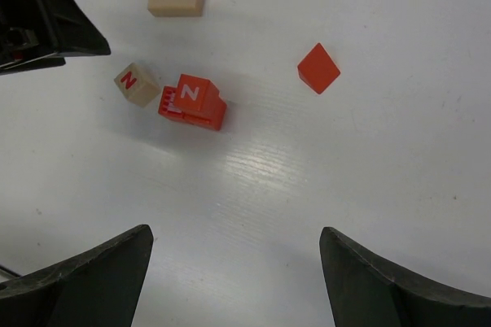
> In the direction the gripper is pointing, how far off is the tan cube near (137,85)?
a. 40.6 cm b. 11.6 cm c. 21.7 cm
c.
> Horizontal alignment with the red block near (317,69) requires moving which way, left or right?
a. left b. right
b.
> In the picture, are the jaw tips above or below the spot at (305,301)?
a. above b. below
a.
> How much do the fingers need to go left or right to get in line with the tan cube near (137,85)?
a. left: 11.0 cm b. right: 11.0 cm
a.
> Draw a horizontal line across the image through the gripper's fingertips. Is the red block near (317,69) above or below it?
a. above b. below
a.
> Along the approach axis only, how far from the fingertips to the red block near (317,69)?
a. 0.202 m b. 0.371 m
a.
